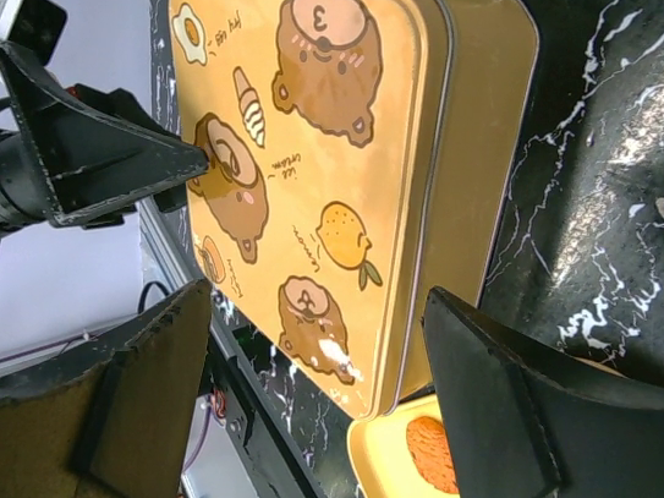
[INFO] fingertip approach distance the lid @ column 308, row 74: 0.084 m.
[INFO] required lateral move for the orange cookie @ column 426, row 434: Right.
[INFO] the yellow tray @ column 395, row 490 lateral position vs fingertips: Right 0.052 m.
